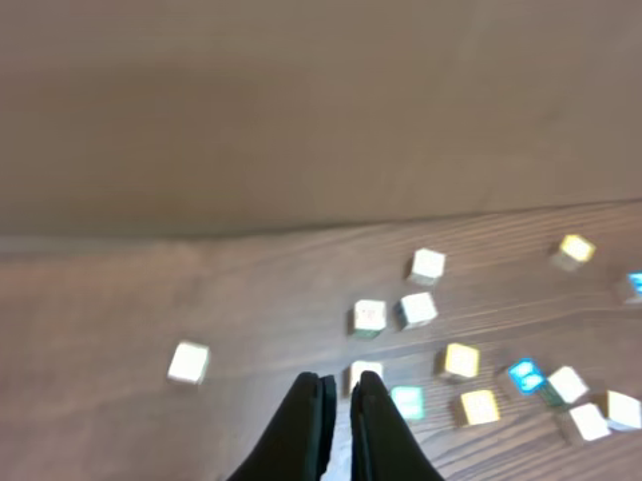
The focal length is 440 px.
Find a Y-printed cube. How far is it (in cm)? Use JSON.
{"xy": [187, 366], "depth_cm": 42.1}
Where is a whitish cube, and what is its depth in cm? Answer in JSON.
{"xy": [420, 313], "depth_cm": 48.2}
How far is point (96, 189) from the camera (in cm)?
45.1
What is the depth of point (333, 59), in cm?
34.5
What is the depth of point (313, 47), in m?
0.333
